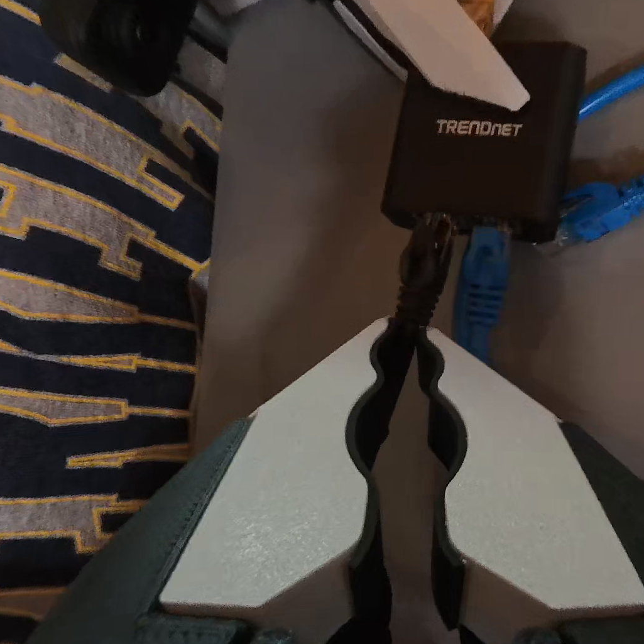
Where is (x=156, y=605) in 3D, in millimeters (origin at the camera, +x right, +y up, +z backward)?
(-20, -37, -66)

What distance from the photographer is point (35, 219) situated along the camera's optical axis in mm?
249

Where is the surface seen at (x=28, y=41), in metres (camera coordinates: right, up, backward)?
(-0.121, 0.118, -0.259)

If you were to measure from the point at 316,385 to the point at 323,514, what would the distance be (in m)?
0.035

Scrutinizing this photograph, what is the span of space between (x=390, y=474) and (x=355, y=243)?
98 millimetres

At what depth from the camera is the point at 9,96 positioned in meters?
0.249

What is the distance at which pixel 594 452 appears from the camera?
7.9 centimetres

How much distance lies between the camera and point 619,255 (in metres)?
0.144

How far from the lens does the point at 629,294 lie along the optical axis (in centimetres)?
13.9

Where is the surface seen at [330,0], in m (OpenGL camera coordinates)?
(0.007, 0.122, -0.211)

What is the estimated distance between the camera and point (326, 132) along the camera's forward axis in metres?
0.248

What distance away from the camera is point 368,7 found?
15.3 cm

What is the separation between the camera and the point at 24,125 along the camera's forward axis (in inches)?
9.87

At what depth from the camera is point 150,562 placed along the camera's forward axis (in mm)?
72
